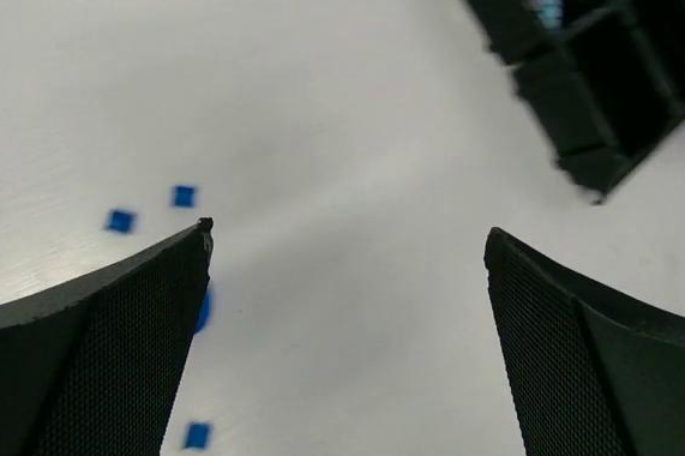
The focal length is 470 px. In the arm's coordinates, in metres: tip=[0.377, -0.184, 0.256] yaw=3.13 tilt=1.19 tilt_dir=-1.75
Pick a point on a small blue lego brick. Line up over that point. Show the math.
Small blue lego brick: pixel (197, 433)
Going straight down, the gripper lands at: (234, 277)
Gap right in the picture ~ -0.016 m
Gap up in the picture ~ -0.109 m
Picture right, in the arm's axes = (cos(yaw), sin(yaw)) = (cos(3.13), sin(3.13)) = (-1.000, 0.012)
Picture up, in the arm's axes = (-sin(yaw), cos(yaw)) = (-0.012, -1.000)
Move = gap right * picture right + gap up * picture up = -0.016 * (-1.000, 0.012) + (-0.109) * (-0.012, -1.000) = (0.017, 0.109) m
Target = tip + move = (0.377, -0.184) + (0.017, 0.109) = (0.394, -0.075) m
Distance to move = sqrt(0.017**2 + 0.109**2) = 0.110 m
Lined up before the move (within 0.02 m)? 0.110 >= 0.02, so no
